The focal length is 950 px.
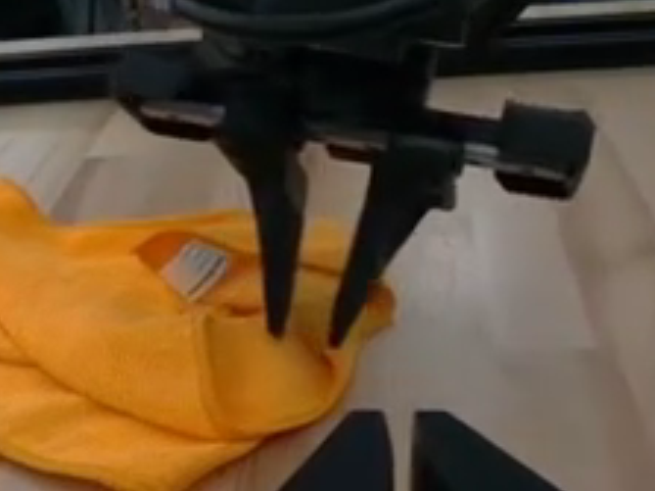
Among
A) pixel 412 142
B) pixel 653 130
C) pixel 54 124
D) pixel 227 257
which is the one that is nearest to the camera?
pixel 412 142

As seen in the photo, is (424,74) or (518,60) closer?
(424,74)

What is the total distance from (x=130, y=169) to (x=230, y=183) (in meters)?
0.072

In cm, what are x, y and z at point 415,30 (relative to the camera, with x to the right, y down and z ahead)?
(2.9, -7.1, 32.1)

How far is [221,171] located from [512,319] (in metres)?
0.230

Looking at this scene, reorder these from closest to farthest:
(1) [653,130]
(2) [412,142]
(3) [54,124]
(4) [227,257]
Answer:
1. (2) [412,142]
2. (4) [227,257]
3. (1) [653,130]
4. (3) [54,124]

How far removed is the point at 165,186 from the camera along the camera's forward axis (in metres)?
0.555

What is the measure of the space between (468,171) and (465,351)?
0.578 feet

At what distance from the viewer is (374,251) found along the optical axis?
35.3cm

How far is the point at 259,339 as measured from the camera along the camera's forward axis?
365 millimetres

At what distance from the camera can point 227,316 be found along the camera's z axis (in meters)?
0.383

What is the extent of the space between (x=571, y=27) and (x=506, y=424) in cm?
44.3

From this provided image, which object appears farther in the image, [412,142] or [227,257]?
[227,257]

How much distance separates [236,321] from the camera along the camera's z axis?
1.217 feet

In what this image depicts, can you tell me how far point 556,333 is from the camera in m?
0.390

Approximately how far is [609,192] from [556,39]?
21.8cm

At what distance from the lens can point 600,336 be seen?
1.265ft

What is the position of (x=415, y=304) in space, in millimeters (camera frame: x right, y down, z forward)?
(39, 26, 418)

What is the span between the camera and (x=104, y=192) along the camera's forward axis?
552mm

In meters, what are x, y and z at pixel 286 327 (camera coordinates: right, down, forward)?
(-0.016, 0.032, 0.367)

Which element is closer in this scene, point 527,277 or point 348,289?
point 348,289

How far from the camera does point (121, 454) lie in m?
0.328

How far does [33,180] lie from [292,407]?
11.62 inches
